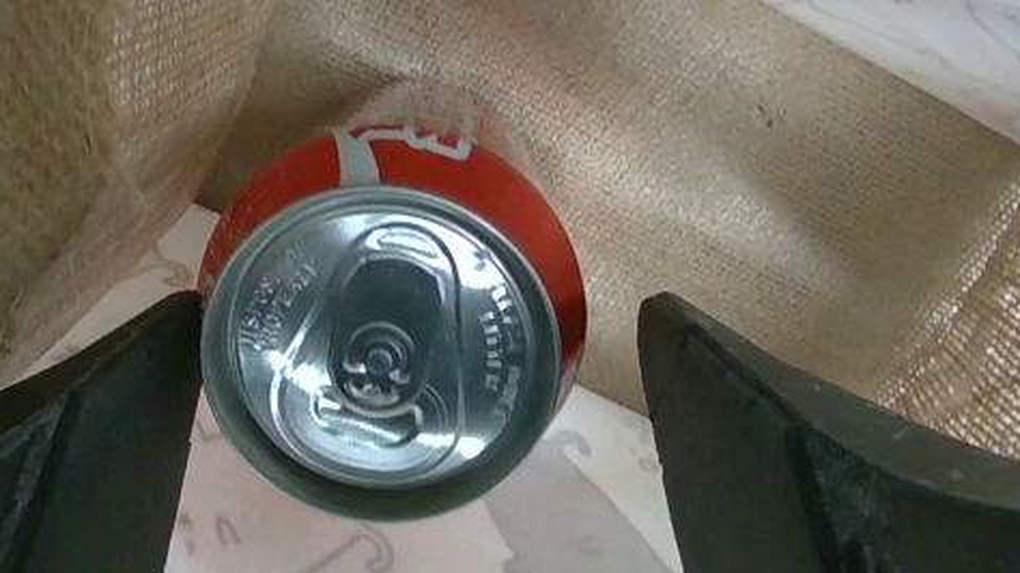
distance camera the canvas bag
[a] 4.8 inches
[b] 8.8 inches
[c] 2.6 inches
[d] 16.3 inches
b
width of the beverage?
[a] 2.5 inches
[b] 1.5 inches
a
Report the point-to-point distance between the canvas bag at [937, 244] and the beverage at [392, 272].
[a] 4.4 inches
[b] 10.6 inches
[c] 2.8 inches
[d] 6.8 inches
d
